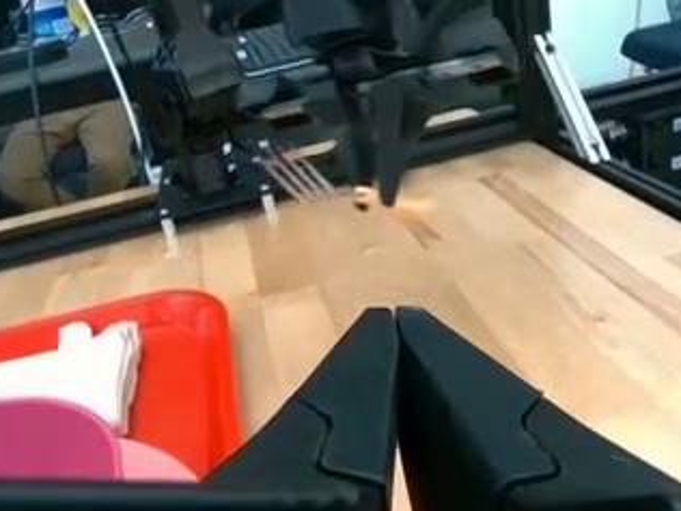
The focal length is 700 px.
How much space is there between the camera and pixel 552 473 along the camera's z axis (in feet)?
0.20

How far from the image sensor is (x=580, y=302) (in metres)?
0.47

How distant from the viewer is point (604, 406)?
0.38 meters

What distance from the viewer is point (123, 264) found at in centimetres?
67.7

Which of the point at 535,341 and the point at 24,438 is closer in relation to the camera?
the point at 24,438

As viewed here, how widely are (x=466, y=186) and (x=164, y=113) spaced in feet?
1.02

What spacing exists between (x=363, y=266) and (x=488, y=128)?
29.9 centimetres

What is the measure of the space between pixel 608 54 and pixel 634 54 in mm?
532

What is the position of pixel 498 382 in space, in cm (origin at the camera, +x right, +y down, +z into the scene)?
(1.8, 1.4, 8.0)

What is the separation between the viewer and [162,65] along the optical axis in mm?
669

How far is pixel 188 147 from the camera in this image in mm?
711

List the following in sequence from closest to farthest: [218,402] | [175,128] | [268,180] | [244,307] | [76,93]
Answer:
1. [218,402]
2. [244,307]
3. [175,128]
4. [268,180]
5. [76,93]

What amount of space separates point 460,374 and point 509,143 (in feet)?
2.42

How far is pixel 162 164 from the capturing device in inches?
31.39

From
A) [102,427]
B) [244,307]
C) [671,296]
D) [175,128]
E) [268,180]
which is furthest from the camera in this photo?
[268,180]

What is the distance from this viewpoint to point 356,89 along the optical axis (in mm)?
449

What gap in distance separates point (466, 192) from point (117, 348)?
36.2 centimetres

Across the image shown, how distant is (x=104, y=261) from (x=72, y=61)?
1.614ft

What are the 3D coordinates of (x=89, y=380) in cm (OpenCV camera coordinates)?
(-16.4, 8.2, 45.2)

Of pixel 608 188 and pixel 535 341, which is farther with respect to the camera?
pixel 608 188

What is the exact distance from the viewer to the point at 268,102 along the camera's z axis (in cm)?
47.0

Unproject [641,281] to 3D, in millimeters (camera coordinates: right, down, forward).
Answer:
(203, 17, 483)

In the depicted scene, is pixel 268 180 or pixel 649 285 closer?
pixel 649 285
